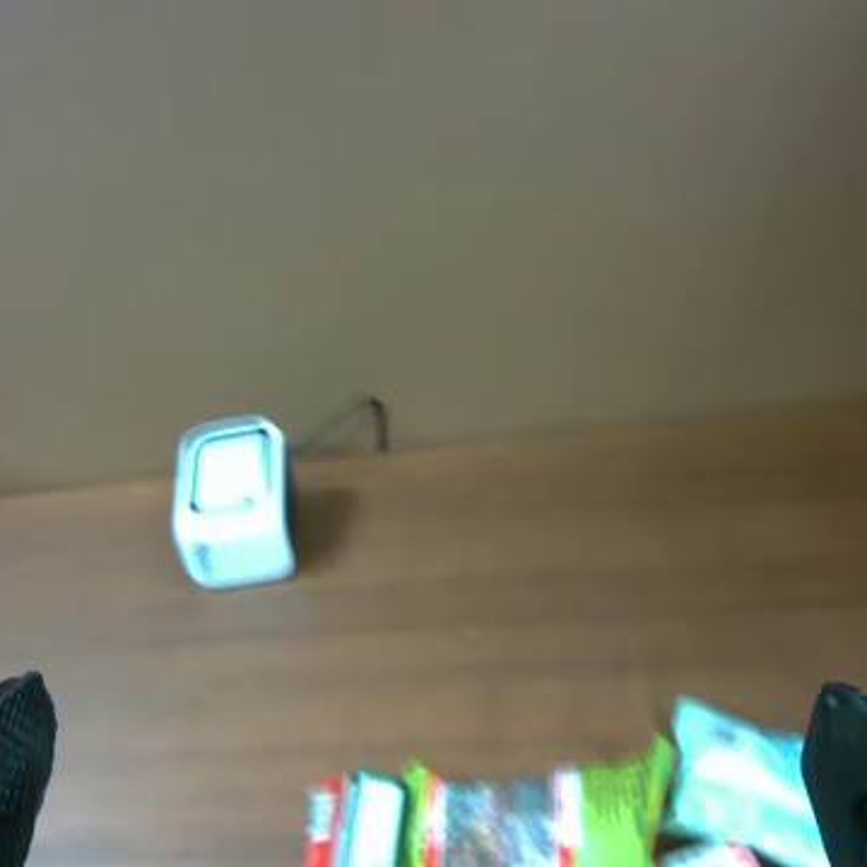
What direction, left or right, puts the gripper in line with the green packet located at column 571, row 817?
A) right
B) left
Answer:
A)
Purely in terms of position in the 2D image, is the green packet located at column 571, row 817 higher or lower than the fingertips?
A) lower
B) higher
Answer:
A)
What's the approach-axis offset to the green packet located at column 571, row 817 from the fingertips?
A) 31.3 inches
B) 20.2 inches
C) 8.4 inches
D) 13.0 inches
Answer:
C)
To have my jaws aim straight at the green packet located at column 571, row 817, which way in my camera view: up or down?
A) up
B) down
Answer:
B)
